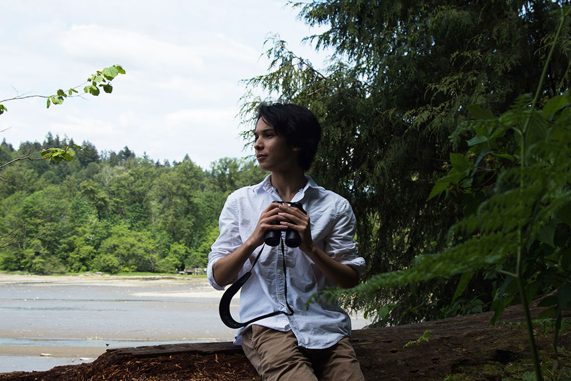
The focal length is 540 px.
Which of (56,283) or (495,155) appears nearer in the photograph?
(495,155)

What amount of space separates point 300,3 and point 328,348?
4.68 metres

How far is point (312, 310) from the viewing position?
2.11 metres

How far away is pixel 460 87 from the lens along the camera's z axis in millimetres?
4898

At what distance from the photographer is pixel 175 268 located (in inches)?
1529

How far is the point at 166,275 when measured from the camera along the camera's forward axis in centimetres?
3594

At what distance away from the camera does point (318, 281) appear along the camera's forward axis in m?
2.20

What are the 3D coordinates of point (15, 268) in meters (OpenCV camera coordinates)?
(-17.11, 4.92, 34.28)

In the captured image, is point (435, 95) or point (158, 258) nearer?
point (435, 95)

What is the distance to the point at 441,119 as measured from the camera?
4773 mm

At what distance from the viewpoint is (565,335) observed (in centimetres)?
274

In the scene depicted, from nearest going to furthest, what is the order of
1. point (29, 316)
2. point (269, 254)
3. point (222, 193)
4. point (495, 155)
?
point (495, 155), point (269, 254), point (29, 316), point (222, 193)

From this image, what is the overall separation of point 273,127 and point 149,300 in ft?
58.7

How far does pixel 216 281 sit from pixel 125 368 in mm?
606

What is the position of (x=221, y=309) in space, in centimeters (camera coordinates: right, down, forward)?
(-25, 46, 212)

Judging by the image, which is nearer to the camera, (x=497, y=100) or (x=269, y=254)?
(x=269, y=254)

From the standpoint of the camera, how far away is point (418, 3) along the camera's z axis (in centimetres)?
535

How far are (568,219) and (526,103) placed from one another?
354 mm

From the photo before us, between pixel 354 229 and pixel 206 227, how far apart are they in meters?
40.4

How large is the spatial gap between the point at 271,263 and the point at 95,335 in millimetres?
9968

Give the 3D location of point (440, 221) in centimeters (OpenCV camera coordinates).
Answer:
(156, 32, 545)

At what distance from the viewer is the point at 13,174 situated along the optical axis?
37.0m

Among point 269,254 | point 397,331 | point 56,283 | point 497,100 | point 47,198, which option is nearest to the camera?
point 269,254
